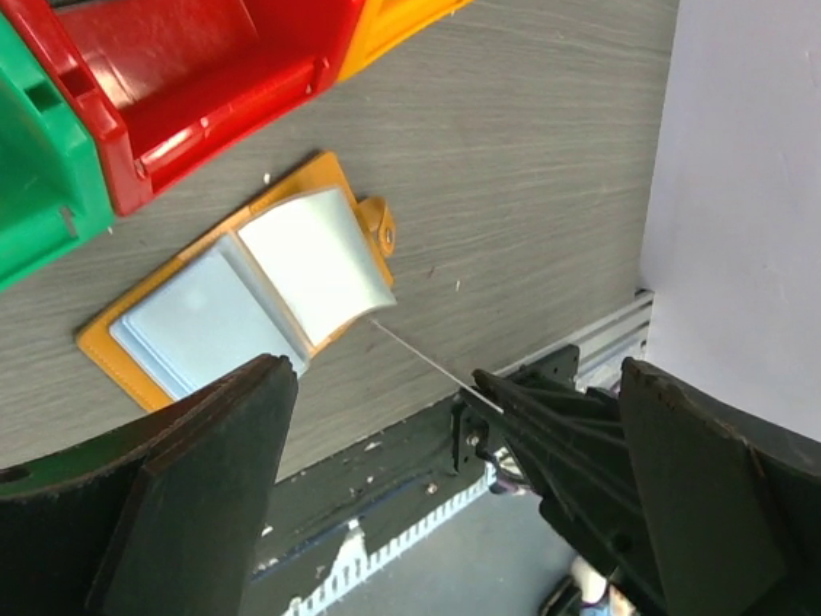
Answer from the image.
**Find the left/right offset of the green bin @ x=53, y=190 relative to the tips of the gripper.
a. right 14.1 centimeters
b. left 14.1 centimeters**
b.

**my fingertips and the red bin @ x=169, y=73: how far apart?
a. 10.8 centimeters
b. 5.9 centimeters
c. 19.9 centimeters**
c.

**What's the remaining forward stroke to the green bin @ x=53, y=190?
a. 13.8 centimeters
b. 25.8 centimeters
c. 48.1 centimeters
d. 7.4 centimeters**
d.

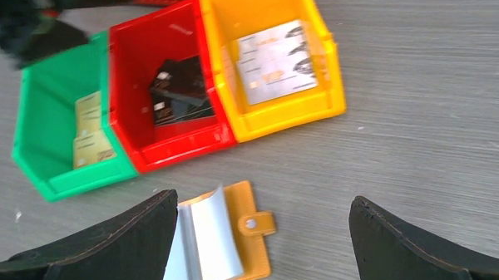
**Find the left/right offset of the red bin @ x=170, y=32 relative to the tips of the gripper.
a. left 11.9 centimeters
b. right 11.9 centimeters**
a.

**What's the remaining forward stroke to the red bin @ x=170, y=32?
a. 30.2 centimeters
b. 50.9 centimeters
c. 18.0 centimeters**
a.

